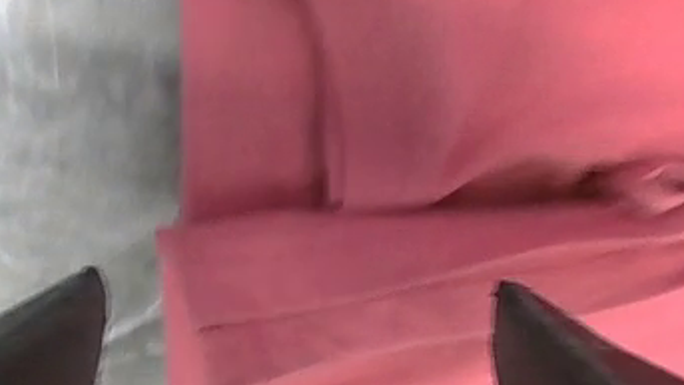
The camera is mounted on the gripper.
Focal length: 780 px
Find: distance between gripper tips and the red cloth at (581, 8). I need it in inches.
4.0 inches.

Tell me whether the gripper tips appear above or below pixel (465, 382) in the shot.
Above.

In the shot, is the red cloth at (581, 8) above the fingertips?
Yes.

